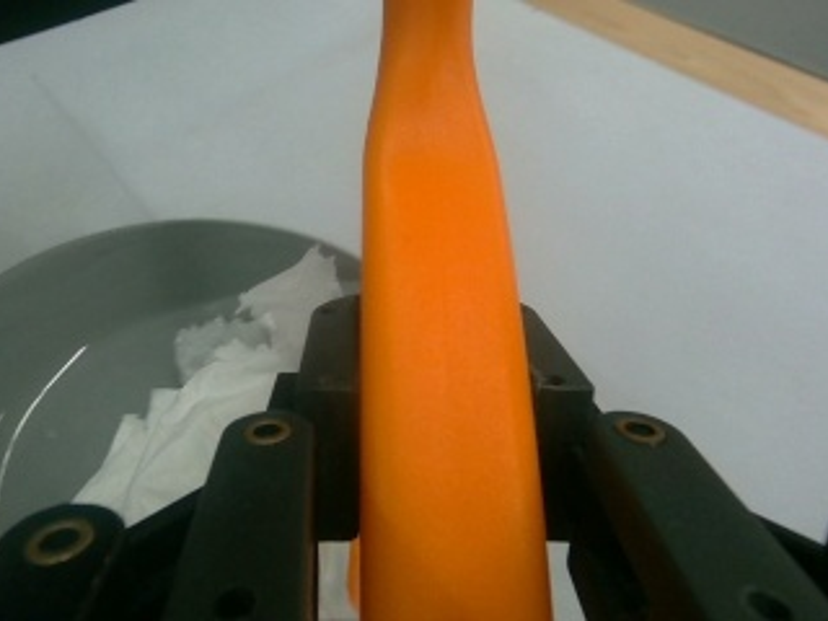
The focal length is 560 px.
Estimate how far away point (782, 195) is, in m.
0.268
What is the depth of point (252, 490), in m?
0.061
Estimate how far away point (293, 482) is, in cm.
6.3
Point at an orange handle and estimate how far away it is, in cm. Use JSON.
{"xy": [451, 482], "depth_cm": 6.9}
